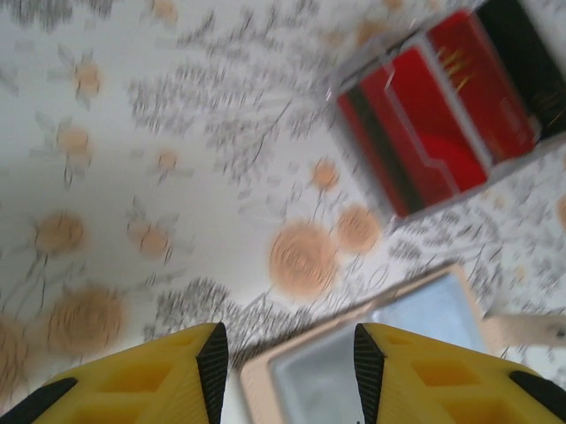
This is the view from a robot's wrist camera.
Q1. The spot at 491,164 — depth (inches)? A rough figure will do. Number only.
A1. 7

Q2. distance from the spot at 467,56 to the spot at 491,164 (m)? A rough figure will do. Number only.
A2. 0.07

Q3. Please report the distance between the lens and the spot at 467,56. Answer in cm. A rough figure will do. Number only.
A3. 20

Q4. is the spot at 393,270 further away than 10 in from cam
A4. no

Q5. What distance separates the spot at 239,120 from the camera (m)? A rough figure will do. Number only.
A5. 0.20

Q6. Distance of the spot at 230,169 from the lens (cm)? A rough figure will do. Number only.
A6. 19

